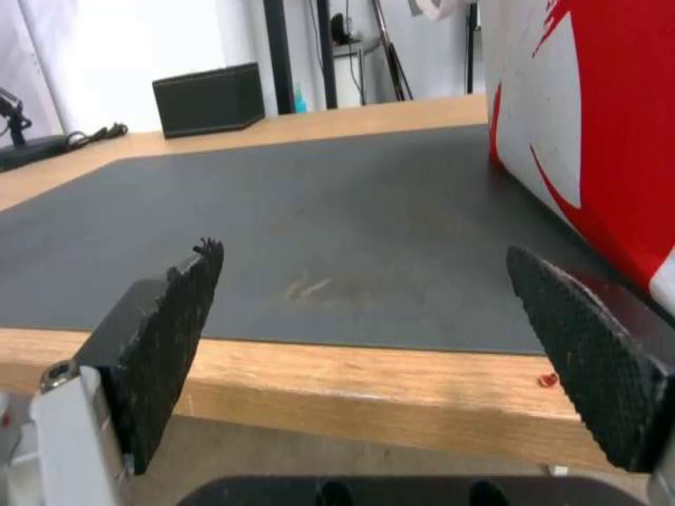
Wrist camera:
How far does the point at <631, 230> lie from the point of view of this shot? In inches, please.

6.5in.

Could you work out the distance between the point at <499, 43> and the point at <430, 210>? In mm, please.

111mm.

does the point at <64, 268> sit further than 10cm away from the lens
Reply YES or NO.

YES.

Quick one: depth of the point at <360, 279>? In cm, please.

24.5cm.

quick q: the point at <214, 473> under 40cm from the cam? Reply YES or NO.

NO.

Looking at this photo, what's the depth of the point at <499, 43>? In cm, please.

25.1cm.

